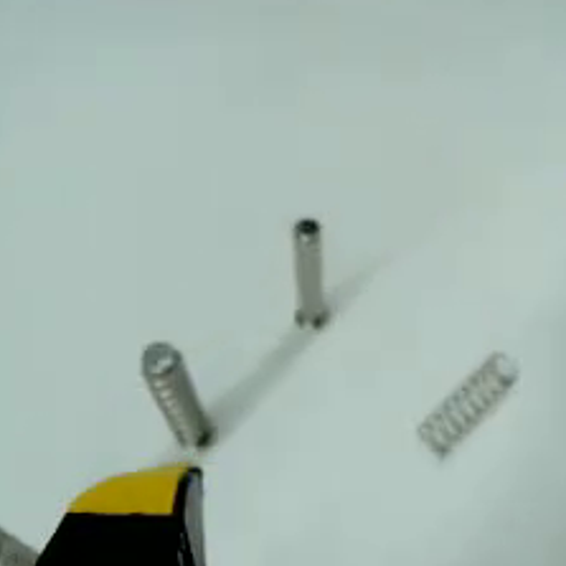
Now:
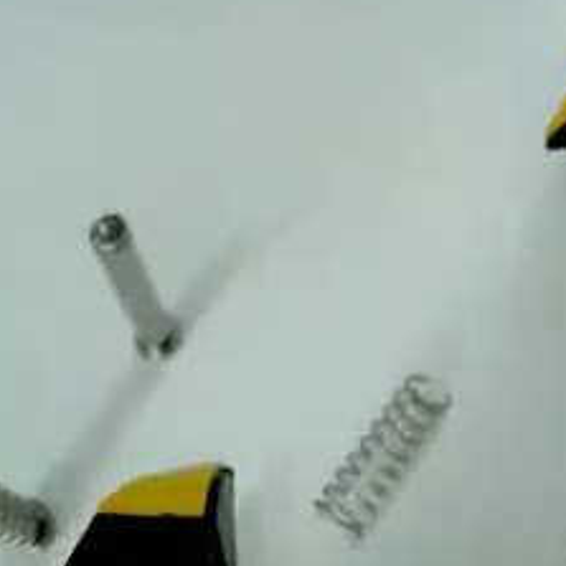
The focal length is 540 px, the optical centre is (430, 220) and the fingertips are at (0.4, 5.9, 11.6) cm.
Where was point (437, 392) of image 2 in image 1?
[510, 368]
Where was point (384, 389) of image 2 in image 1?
[474, 359]
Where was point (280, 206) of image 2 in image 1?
[405, 237]
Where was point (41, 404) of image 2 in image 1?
[212, 353]
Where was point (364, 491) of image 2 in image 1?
[450, 427]
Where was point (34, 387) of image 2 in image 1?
[207, 341]
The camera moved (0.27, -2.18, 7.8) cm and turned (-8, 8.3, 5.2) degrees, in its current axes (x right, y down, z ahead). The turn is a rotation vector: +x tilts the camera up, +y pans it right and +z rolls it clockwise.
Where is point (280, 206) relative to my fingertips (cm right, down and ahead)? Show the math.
Same point in image 1: (405, 237)
Lens distortion: too large to triangulate
Estimated depth ≈ 20.9 cm
Right of the camera ≈ -6.0 cm
Down from the camera ≈ -0.5 cm
From the fingertips = (right, down, depth) - fingertips = (-6.0, -0.5, 20.9) - (0.4, 5.9, 11.6) = (-6.4, -6.4, 9.3) cm
Would closing now pinch that exact spot? no
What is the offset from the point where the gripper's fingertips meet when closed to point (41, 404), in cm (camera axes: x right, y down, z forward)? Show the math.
Same point in image 1: (212, 353)
Lens distortion: too large to triangulate
Estimated depth ≈ 13.5 cm
Right of the camera ≈ -12.7 cm
Down from the camera ≈ 6.0 cm
From the fingertips = (right, down, depth) - fingertips = (-12.7, 6.0, 13.5) - (0.4, 5.9, 11.6) = (-13.1, 0.1, 1.9) cm
Would closing now pinch that exact spot? no
